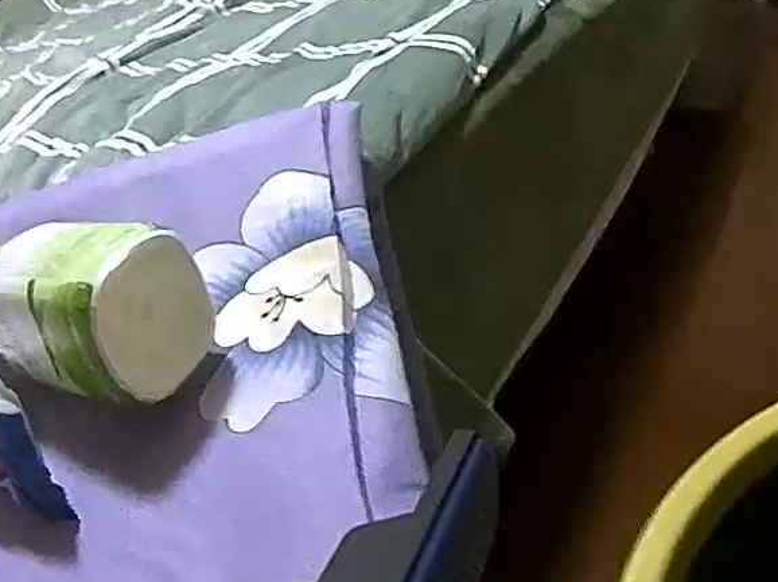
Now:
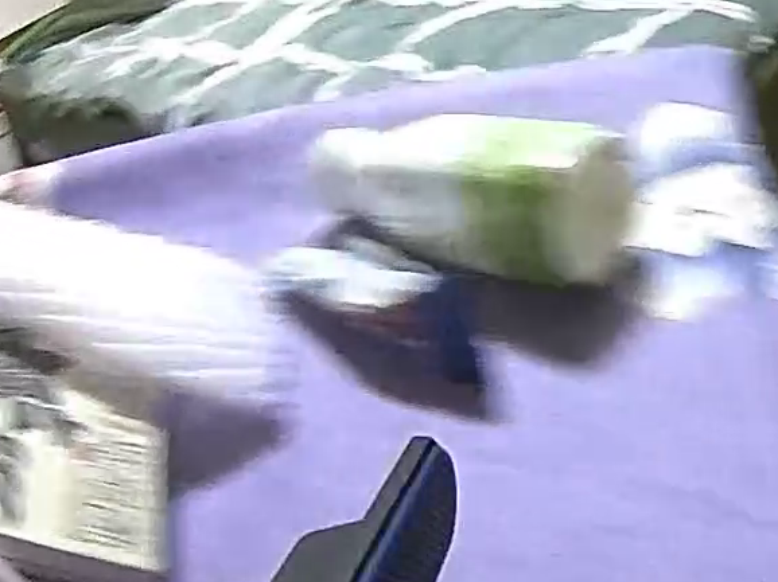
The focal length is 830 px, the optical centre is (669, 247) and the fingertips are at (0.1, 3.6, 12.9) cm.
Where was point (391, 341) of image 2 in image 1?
out of view
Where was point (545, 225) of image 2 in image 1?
[100, 344]
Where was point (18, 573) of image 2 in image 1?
out of view
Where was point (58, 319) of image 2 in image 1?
out of view
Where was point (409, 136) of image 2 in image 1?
[10, 253]
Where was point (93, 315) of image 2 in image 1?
out of view
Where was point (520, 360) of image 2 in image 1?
[102, 491]
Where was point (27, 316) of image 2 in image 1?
out of view
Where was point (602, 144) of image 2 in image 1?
[153, 247]
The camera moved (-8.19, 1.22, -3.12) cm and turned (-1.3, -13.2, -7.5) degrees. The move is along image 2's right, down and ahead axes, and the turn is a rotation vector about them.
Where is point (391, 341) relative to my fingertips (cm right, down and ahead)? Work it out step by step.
Same point in image 1: out of view, so can't triangulate
Depth ~ 28.3 cm
Right of the camera ~ -9.9 cm
Down from the camera ~ 3.4 cm
From the fingertips = (right, down, depth) - fingertips = (-9.9, 3.4, 28.3) - (0.1, 3.6, 12.9) = (-10.0, -0.2, 15.4) cm
Is that point where the fingertips would close? no
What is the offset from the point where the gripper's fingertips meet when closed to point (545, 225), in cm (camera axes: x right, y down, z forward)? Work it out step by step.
Same point in image 1: (100, 344)
Lens distortion: too large to triangulate
Depth ~ 26.6 cm
Right of the camera = (x - centre x) * depth / focal length = (545 - 669) * 26.6 / 830 = -4.0 cm
Down from the camera = (y - centre y) * depth / focal length = (225 - 247) * 26.6 / 830 = -0.7 cm
From the fingertips = (right, down, depth) - fingertips = (-4.0, -0.7, 26.6) - (0.1, 3.6, 12.9) = (-4.1, -4.3, 13.7) cm
Is that point where the fingertips would close? no
